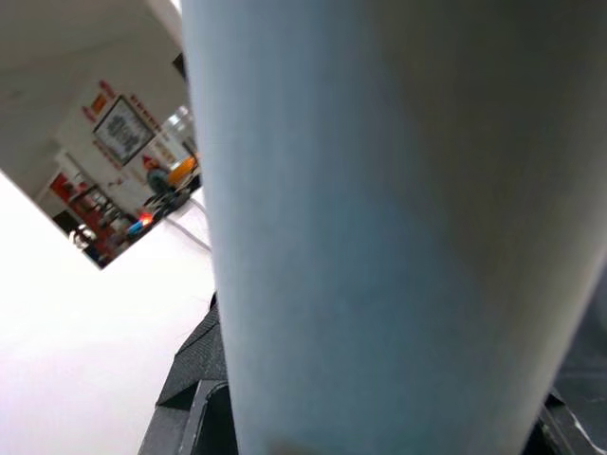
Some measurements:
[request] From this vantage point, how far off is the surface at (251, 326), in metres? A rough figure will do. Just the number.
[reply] 0.06
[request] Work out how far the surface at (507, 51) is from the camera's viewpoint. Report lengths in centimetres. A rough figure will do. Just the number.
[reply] 4
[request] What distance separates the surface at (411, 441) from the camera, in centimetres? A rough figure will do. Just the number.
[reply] 6
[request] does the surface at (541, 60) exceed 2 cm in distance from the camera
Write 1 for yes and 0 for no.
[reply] 1
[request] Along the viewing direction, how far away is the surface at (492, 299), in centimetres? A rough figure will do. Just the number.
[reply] 5
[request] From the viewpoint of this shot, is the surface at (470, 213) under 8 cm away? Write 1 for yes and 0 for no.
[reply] 1
